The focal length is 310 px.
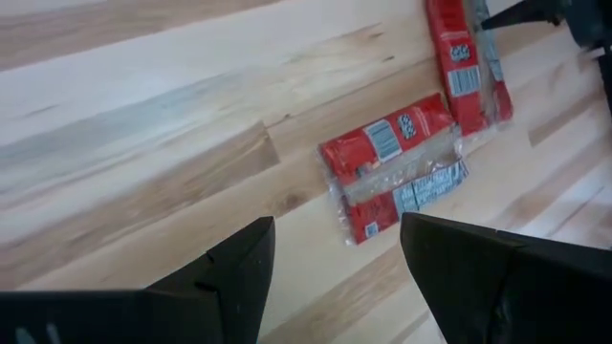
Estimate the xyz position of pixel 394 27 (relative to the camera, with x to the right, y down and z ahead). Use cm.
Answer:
(10.0, -17.4, 36.1)

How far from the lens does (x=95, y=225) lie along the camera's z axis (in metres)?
0.211

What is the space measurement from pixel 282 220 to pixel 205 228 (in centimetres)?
6.8

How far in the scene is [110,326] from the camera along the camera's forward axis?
37mm

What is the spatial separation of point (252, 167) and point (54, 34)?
0.163m

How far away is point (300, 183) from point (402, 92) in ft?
0.569

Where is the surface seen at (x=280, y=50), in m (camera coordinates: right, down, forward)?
(-0.026, -0.116, 0.288)

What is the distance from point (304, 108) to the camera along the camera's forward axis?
29.8 centimetres

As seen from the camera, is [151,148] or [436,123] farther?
[436,123]

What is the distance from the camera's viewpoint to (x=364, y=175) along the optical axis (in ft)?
1.016

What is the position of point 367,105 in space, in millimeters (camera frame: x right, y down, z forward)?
(64, -76, 337)

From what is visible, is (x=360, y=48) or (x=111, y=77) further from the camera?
(x=360, y=48)

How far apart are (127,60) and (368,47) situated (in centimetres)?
23.7

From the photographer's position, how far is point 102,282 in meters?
0.211

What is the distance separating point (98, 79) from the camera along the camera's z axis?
21.5 cm

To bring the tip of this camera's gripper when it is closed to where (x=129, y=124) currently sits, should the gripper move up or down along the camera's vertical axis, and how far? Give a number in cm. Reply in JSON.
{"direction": "up", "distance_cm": 5.6}

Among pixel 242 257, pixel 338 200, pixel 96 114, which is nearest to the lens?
pixel 242 257

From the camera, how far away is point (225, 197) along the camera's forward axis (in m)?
0.256

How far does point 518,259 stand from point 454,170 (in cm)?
34.5

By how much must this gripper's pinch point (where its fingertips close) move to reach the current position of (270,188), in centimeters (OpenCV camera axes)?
(-4.5, -0.7, 16.7)

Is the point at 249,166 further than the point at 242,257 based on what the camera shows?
Yes

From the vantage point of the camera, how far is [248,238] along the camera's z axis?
86 mm

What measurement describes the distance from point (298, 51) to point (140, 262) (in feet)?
0.745

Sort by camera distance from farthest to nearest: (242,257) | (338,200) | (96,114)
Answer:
(338,200), (96,114), (242,257)

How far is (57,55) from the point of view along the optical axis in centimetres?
20.5

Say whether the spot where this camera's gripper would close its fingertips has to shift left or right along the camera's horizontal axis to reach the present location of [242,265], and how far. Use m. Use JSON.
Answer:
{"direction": "left", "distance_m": 0.026}

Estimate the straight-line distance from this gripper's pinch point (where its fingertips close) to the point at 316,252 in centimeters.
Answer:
19.6
